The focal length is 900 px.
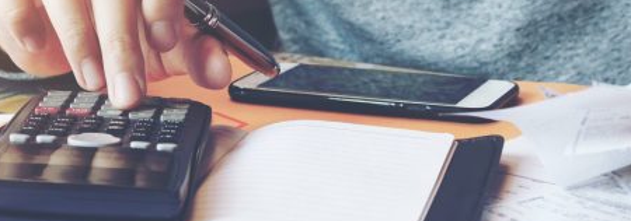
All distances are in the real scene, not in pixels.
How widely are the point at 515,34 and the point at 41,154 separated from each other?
64cm

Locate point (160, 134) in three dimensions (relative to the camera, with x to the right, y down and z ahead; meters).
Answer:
(-0.09, 0.01, 0.53)

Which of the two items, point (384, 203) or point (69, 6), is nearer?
point (384, 203)

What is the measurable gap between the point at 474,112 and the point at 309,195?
0.23 meters

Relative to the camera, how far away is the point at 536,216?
19.6 inches

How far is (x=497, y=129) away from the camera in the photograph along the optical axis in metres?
0.65

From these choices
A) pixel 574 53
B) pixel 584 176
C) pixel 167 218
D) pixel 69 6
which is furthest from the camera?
pixel 574 53

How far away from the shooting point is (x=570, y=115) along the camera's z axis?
0.48 meters

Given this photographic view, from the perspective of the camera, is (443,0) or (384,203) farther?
(443,0)

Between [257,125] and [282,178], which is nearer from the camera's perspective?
[282,178]

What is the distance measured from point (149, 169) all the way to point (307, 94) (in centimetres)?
27

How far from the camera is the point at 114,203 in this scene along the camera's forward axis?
0.46 m

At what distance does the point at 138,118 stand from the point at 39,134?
6 centimetres

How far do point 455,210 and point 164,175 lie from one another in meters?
0.15

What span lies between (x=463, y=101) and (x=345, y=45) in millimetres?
443

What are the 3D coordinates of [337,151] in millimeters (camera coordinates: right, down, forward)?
(13, 25, 552)

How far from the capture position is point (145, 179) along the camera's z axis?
46 centimetres

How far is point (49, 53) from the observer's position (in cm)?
75

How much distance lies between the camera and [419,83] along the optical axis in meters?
0.76

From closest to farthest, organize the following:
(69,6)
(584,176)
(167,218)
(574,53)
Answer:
(167,218) → (584,176) → (69,6) → (574,53)

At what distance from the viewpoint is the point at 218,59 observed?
2.29 feet

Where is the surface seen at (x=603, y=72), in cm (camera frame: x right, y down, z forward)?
(33, -4, 100)

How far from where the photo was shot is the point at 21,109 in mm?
605
